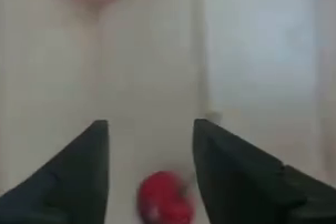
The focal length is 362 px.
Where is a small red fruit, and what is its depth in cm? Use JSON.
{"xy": [164, 205], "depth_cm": 13.7}
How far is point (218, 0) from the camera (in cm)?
15.2
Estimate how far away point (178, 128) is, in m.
0.152
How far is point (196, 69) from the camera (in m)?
0.152
